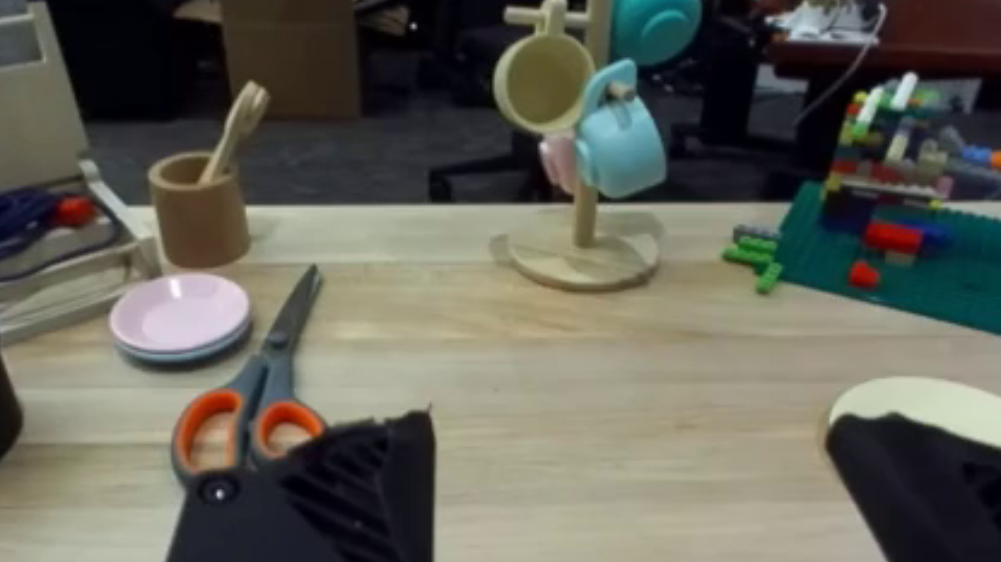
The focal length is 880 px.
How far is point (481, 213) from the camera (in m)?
0.65
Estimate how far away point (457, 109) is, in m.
3.19
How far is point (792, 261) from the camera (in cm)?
58.6
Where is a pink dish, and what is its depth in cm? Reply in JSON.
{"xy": [182, 312], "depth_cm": 52.4}
